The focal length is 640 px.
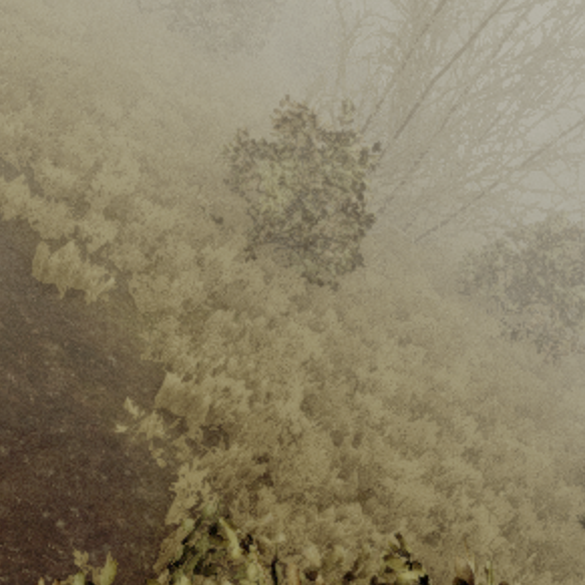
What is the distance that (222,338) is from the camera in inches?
296

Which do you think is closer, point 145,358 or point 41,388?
point 41,388

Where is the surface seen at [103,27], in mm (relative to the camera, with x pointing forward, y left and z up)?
(13464, 3790, 5480)

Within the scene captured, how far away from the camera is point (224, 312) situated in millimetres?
7790

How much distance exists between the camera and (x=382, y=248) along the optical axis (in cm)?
1353

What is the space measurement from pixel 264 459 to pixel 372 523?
4.41 feet

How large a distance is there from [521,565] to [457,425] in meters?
1.88

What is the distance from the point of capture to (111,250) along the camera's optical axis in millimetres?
8046

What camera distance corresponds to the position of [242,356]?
7.54 m

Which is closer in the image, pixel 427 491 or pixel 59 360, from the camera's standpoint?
pixel 59 360

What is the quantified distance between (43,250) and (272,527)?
3.52 metres

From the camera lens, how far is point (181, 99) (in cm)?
1268

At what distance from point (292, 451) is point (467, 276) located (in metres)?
9.18

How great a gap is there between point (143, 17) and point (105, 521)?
1453 cm

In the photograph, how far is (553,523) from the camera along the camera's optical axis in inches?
321

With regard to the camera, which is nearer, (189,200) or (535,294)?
(189,200)

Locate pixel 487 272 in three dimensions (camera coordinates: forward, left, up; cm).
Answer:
(1484, -468, 50)

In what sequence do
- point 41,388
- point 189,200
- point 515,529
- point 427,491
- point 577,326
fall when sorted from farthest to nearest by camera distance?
point 577,326 → point 189,200 → point 515,529 → point 427,491 → point 41,388

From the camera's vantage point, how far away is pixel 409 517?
691 cm

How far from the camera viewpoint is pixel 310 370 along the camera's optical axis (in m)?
8.30

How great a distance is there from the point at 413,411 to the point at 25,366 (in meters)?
5.40

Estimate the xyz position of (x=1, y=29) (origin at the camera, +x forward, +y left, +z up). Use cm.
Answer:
(1067, 454, 422)

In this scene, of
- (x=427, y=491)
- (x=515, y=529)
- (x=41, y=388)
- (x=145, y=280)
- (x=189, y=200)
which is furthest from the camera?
(x=189, y=200)
